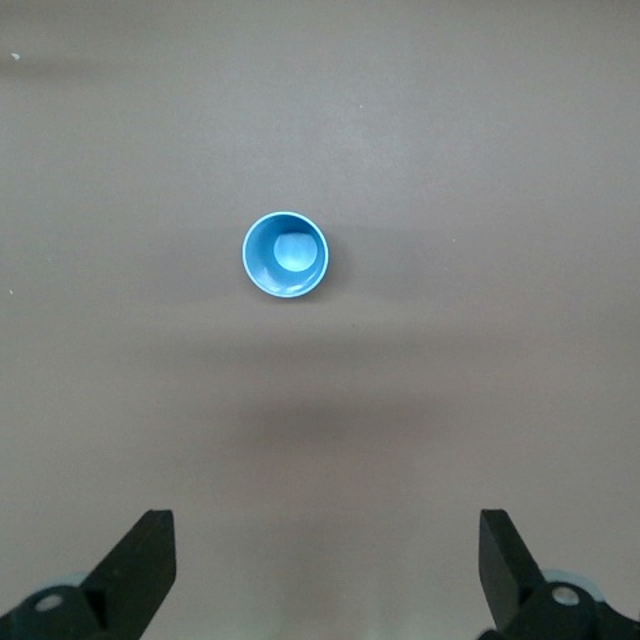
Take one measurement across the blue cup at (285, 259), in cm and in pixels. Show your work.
Actual span ≈ 9.0 cm
Endpoints: (285, 212), (285, 296)
Apparent span = 296 - 212 = 84 px
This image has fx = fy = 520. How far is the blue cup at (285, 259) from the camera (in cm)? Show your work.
Distance = focal length × actual span / apparent span = 520 × 9.0 / 84 = 55.7 cm
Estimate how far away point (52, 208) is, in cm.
55.9
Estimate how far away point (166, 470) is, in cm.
62.9
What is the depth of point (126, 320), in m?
0.589
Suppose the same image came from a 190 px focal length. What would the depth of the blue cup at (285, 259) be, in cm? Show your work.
Distance = focal length × actual span / apparent span = 190 × 9.0 / 84 = 20.4 cm
